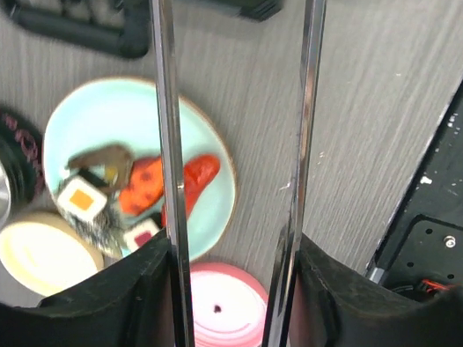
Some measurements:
Would turning the camera right reduce the error in centring the mint-green plate seen at (105, 115)?
1) yes
2) no
2) no
Suppose two grippers wait at opposite side edges of the image. Which one, right or left, has the longer reach to the mint-green plate seen at (105, 115)?
1) left
2) right
2) right
